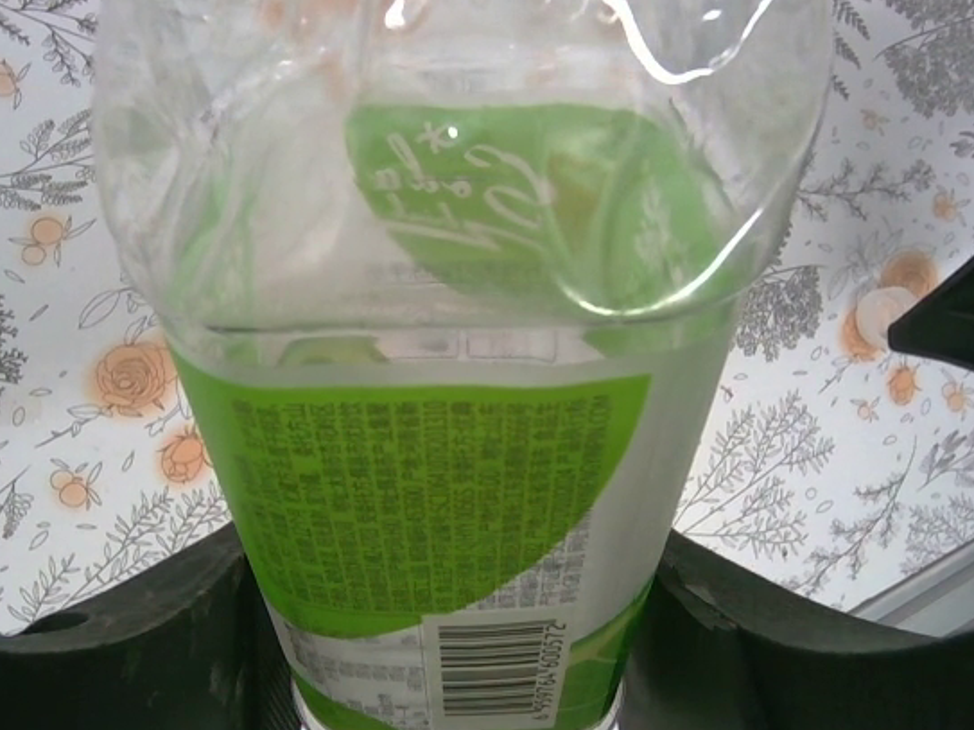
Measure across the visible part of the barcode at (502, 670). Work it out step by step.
True size ~ 1.8 cm
Edge pixels: (431, 670), (564, 670)
Size in pixels = 564 - 431 = 133 px
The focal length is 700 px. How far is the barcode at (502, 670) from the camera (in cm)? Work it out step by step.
Depth = focal length * true size / size in pixels = 700 * 1.8 / 133 = 9.5 cm
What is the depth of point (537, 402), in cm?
6.2
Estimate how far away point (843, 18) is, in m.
0.38
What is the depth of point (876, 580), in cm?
38.2
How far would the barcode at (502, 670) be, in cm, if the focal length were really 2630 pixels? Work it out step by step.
Depth = focal length * true size / size in pixels = 2630 * 1.8 / 133 = 35.6 cm
